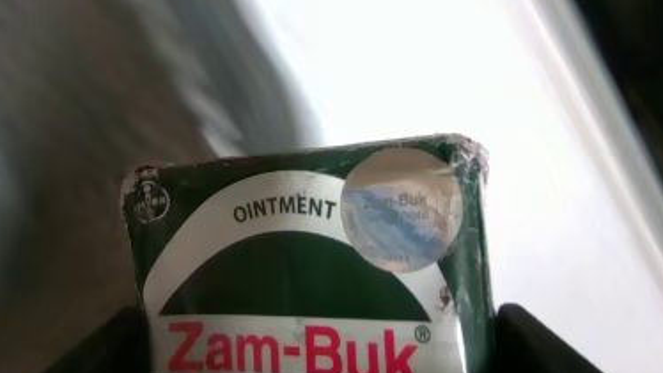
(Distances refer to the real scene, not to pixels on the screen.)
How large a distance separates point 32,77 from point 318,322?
0.339m

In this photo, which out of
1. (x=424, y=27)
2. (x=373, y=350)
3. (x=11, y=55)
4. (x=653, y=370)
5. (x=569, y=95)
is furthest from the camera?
(x=653, y=370)

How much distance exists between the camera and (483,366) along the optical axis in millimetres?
81

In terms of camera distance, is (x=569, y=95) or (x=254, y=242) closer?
(x=254, y=242)

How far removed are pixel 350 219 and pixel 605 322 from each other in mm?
473

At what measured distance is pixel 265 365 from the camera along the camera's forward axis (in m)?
0.084

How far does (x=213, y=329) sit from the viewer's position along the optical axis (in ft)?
0.283

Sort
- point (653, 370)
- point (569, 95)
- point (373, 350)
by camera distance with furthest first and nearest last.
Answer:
point (653, 370), point (569, 95), point (373, 350)

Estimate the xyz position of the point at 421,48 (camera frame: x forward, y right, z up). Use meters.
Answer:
(0.394, 0.061, 0.095)

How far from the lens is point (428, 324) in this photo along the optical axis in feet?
0.263

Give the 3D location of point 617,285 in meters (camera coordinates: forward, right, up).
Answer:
(0.486, 0.233, -0.079)

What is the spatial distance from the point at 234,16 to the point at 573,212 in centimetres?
30.4

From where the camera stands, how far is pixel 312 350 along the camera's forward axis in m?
0.083

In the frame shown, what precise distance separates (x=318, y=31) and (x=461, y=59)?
0.369 ft

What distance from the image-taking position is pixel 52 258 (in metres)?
0.405

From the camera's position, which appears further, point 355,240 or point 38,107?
point 38,107

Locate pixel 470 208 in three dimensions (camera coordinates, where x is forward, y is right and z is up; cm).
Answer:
(8.3, 1.9, -0.3)

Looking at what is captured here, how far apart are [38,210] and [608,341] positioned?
45.5cm

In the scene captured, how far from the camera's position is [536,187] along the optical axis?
443 mm

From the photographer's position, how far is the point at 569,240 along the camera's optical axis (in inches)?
18.24

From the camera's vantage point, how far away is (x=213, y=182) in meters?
0.089

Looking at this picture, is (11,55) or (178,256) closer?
(178,256)

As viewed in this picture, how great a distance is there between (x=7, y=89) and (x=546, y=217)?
0.397m
